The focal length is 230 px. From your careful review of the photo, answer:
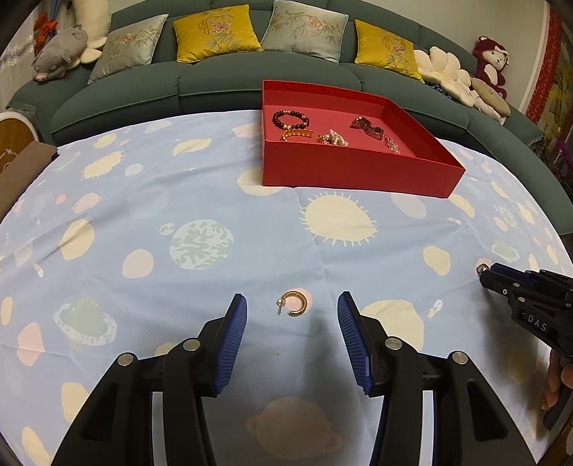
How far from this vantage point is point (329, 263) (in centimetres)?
17.2

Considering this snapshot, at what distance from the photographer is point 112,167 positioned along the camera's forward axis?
0.232 m

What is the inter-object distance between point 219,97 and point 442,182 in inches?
30.61

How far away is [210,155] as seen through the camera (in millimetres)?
250

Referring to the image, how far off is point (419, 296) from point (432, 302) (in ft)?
0.046

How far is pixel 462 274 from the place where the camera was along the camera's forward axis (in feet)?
0.575

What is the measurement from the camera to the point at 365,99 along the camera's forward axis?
1.212 ft

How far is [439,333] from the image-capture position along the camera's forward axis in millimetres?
138

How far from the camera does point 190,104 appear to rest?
0.723 metres

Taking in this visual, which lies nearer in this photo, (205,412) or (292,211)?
(205,412)

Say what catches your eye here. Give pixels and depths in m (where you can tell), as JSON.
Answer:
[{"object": "gold hoop earring", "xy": [294, 303]}, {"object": "green sofa", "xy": [217, 79], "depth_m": 0.684}, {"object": "brown board", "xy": [17, 173]}, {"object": "red tray", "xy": [352, 173], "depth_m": 0.217}, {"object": "dark bead bracelet", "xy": [291, 119]}]

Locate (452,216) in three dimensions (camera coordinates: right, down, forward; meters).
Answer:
(0.199, -0.022, 0.230)

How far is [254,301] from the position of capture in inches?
5.80

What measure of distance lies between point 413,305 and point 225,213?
17.1 centimetres

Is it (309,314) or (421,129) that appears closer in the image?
(309,314)

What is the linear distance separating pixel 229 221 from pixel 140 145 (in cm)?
21.0

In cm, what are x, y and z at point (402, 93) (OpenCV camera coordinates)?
(50.0, -61.9, 79.7)

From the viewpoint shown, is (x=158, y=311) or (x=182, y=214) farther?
(x=182, y=214)
